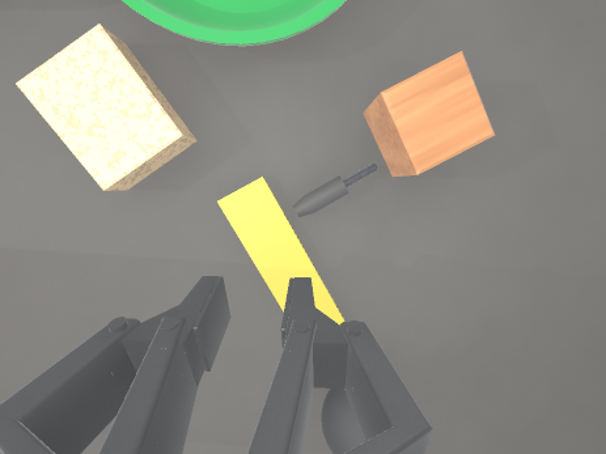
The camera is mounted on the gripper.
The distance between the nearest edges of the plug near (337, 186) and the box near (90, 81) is 53 mm.
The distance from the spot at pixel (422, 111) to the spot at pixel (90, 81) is 129 mm.
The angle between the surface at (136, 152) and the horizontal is 0°.
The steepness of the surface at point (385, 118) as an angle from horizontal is 89°.
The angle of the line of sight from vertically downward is 9°.
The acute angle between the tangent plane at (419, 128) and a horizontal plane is 0°.
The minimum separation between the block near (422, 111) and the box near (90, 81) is 79 mm.
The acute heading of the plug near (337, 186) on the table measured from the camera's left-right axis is 30°.
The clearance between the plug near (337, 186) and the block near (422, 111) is 6 mm.
